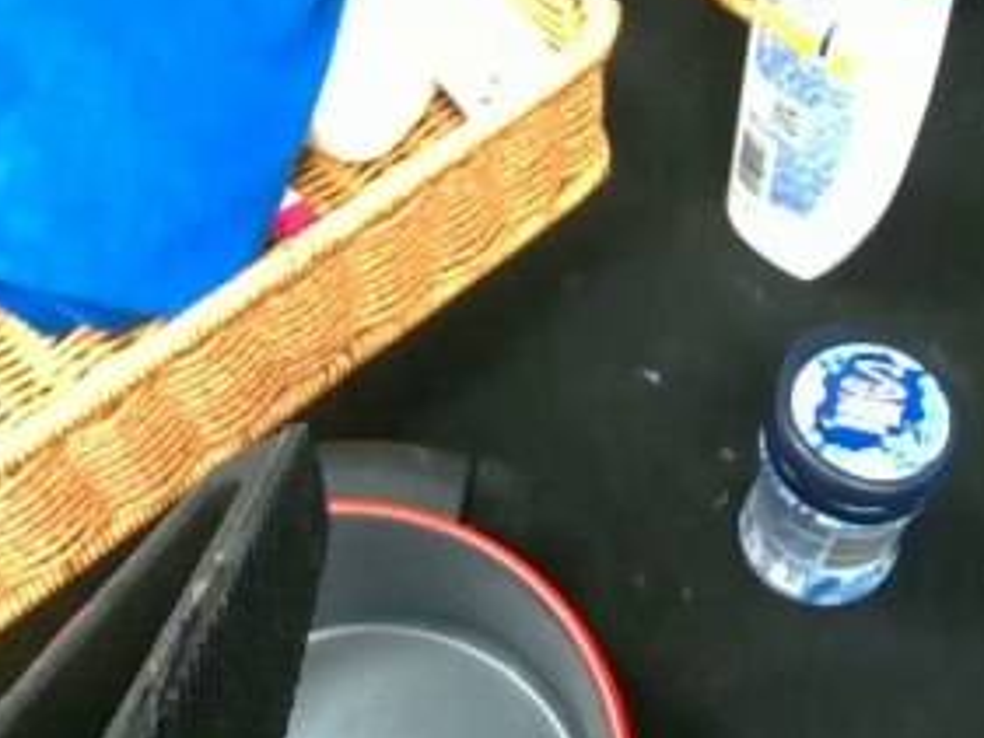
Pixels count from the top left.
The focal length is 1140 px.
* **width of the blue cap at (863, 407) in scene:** 4.5cm
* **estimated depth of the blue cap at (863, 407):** 28.4cm
